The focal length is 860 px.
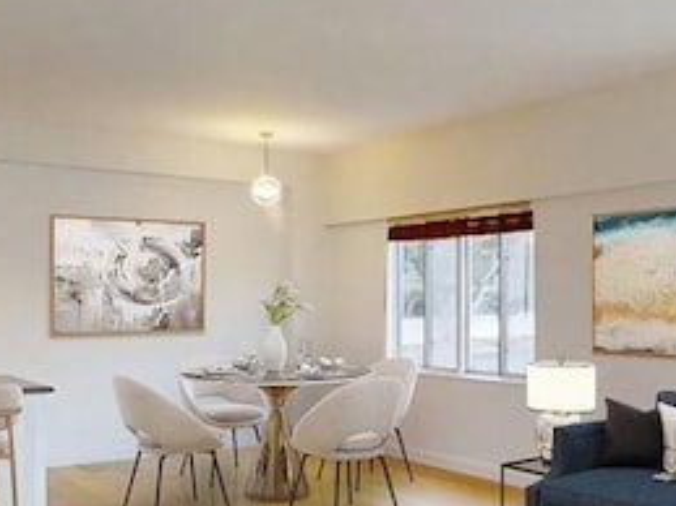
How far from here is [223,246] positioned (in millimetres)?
7621

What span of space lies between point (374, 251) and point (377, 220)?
280 millimetres

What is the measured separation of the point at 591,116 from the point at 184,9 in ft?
9.19

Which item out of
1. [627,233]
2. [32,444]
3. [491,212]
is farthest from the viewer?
[491,212]

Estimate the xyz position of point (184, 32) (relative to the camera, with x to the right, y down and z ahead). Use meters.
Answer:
(-0.77, -1.10, 4.44)

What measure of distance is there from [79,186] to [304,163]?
1.98m

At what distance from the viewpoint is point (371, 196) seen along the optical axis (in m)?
7.38

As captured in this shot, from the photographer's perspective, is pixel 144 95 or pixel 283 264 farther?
pixel 283 264

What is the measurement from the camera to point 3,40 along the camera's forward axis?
4.58 m

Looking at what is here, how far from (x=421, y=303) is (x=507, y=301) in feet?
2.98

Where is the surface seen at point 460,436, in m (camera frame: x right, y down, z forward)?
(0.95, 1.43, 6.56)

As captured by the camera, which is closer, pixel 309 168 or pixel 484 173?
pixel 484 173

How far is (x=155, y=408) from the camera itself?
4930 millimetres

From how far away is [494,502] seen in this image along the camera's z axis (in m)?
5.58

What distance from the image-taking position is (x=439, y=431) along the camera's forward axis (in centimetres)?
676

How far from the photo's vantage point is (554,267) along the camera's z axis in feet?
19.3

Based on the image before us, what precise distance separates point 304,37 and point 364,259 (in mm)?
3301

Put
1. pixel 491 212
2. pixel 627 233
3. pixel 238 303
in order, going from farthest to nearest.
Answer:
pixel 238 303 > pixel 491 212 > pixel 627 233

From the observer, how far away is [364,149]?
24.5 ft

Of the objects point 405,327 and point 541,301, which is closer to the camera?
point 541,301

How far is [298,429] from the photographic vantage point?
16.3ft

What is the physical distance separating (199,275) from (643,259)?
3.76 m

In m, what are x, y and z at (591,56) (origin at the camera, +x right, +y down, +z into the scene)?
(1.39, -1.07, 4.81)
